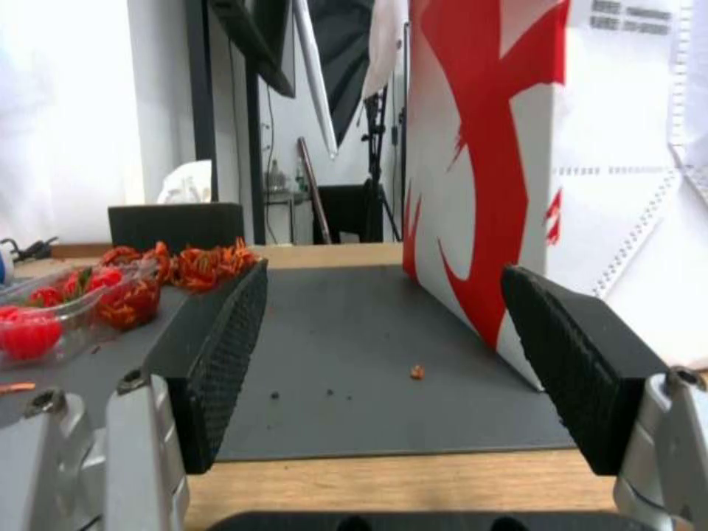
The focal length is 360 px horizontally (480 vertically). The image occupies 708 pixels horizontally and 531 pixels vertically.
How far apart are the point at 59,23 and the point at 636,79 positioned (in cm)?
97.8

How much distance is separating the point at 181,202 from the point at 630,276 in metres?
0.728

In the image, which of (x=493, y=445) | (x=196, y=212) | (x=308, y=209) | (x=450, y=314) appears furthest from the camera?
(x=308, y=209)

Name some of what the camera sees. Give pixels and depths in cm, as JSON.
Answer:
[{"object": "bag", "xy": [487, 169], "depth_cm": 24.8}, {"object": "mat", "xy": [369, 383], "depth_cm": 21.6}]

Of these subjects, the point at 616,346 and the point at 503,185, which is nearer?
the point at 616,346

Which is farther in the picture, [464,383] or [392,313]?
[392,313]

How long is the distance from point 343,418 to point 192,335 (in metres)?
0.107

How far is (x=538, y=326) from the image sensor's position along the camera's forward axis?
11.4cm

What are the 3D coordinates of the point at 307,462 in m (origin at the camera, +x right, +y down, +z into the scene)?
(-0.021, 0.063, 0.153)

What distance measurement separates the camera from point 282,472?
0.483 feet

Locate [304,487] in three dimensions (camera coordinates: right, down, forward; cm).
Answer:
(-2.0, 6.5, 13.9)

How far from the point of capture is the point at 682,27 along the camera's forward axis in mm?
195

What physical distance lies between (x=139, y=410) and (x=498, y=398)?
0.577 feet

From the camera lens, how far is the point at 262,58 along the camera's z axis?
3.683ft

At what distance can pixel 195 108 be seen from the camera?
0.889 meters

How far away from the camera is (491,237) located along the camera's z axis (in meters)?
0.249

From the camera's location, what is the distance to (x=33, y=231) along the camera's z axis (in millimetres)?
781

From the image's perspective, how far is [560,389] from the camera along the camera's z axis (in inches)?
4.06
